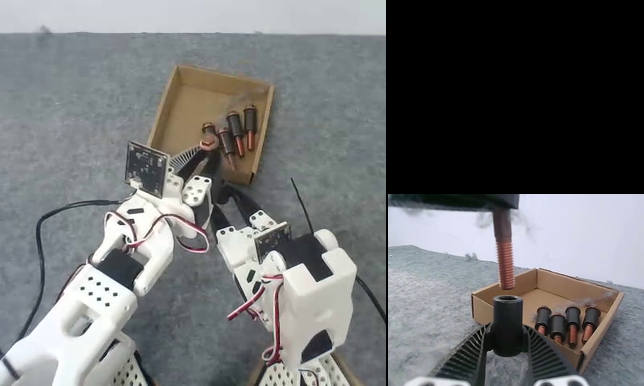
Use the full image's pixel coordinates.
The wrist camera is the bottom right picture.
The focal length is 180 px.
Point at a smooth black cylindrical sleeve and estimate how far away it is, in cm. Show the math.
Pixel: (507, 318)
Endpoints: (507, 295), (507, 356)
Size in pixels = 356 - 295 = 61 px
Real size ≈ 3.8 cm
Distance = focal length × real size / size in pixels = 180 × 3.8 / 61 = 11.2 cm
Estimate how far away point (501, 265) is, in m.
0.104
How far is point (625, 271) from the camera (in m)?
0.369
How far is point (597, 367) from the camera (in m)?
0.193
